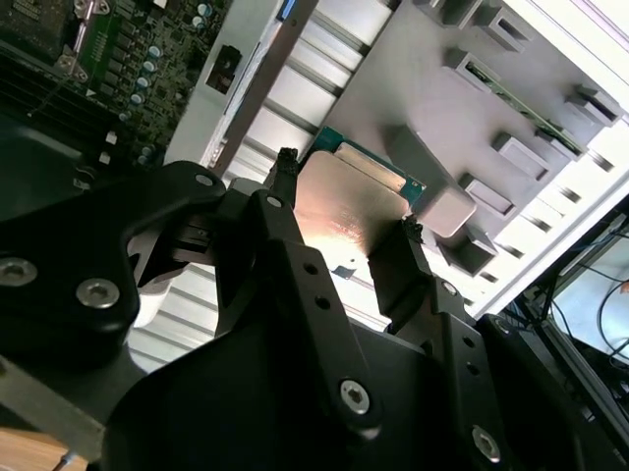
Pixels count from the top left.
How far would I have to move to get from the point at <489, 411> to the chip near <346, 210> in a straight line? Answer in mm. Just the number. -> 85
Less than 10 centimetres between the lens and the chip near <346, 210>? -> no
